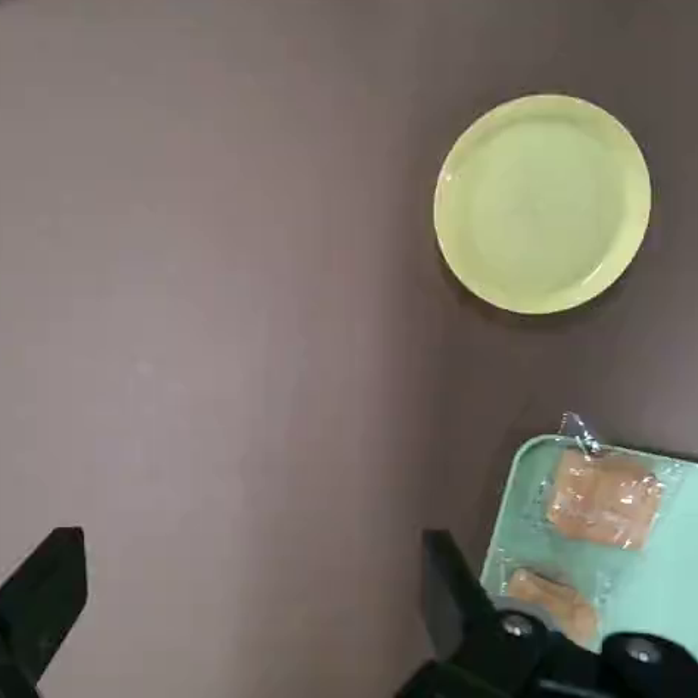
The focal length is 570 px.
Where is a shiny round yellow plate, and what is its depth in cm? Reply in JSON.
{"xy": [544, 186], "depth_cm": 50.4}
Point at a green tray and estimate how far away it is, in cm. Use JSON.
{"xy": [685, 588], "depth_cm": 55.6}
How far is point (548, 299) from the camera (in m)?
0.511
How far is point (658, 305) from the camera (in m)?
0.519
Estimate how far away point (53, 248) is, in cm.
53.5
